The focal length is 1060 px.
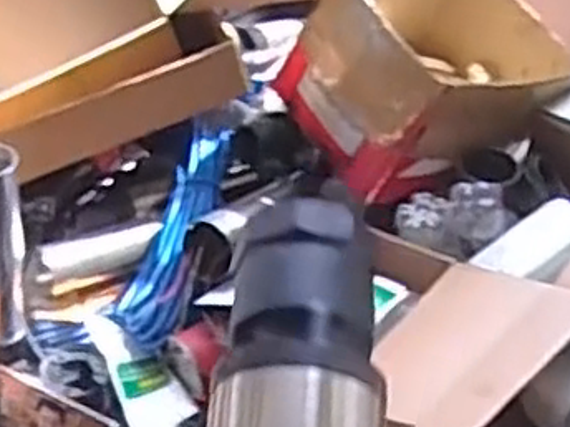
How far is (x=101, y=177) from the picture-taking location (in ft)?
4.816

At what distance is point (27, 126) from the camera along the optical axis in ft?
4.183

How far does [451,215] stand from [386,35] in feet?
0.765

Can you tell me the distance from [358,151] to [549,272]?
29.2 centimetres

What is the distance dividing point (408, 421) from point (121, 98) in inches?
22.34

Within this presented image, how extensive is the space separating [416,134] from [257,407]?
0.951 m

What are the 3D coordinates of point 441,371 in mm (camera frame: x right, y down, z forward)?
(150, 151, 1021)

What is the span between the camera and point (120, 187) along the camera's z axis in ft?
4.821

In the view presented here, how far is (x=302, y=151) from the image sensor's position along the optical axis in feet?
4.817

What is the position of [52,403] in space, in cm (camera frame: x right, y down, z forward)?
(-25.4, 20.7, 115.7)

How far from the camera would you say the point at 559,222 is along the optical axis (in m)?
1.215

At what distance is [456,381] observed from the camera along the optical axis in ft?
3.295

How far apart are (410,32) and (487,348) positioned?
698mm

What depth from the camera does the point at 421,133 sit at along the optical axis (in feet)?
4.217

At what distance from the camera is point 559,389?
1036mm

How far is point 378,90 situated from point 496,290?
0.288m

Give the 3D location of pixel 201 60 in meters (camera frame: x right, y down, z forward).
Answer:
(-0.105, -0.193, 1.322)

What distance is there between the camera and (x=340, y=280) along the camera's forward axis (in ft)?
1.324
